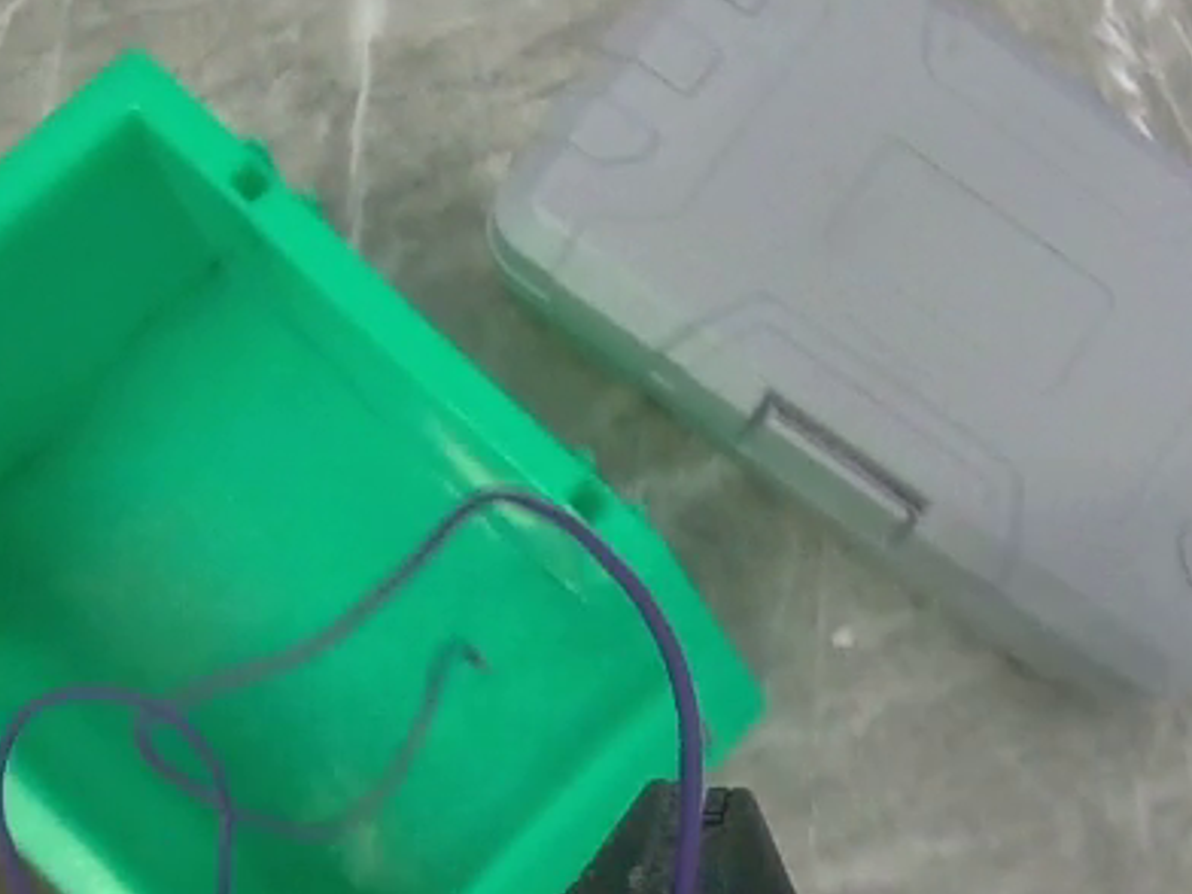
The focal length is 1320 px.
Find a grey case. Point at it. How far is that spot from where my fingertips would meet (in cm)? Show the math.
Where the fingertips would meet: at (696, 811), depth ≈ 14.9 cm
Grey case: at (843, 223), depth ≈ 30.1 cm
Ahead = object depth - fingertip depth = 30.1 - 14.9 = 15.2 cm
Right of the fingertips ≈ 2.8 cm
Down from the fingertips ≈ -11.5 cm
Total distance = √(ahead² + right² + down²) = √(15.2² + 2.8² + (-11.5)²) = 19.3 cm
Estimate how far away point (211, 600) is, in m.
0.313
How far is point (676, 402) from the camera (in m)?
0.315
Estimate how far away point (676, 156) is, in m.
0.296
